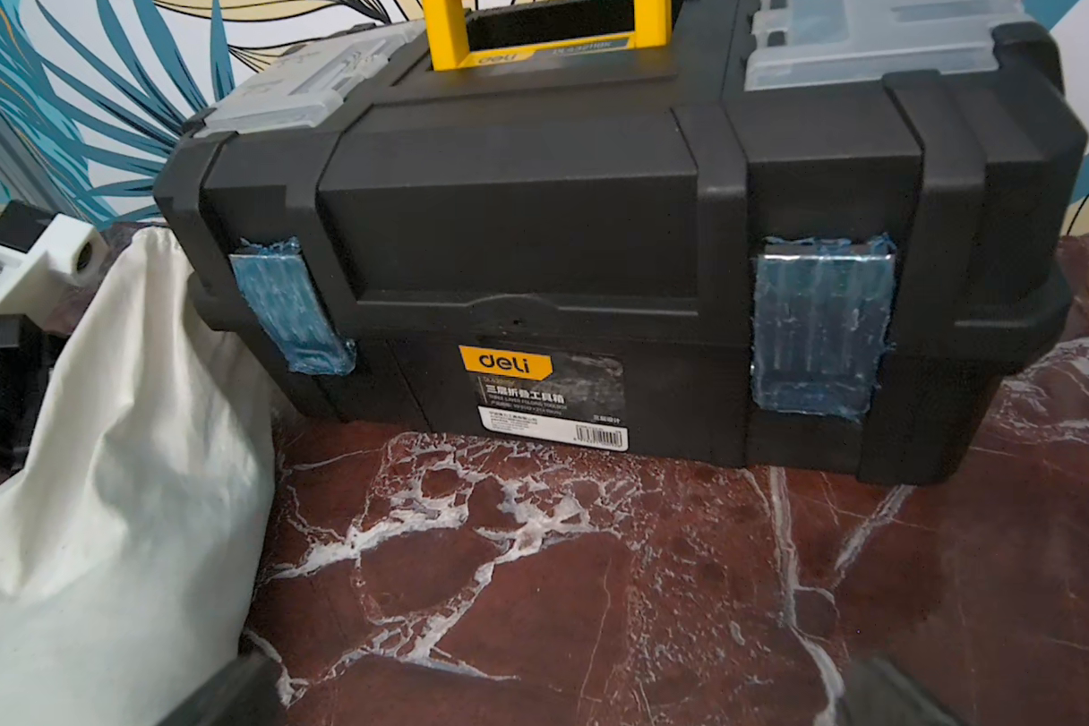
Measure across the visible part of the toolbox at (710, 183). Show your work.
True span ≈ 38.8 cm
Endpoints: (193, 121), (1059, 225)
Apparent span = sqrt((1059 - 193)^2 + (225 - 121)^2) = 872 px
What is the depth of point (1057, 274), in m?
0.220
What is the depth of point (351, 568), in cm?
32.9
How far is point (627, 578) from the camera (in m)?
0.294
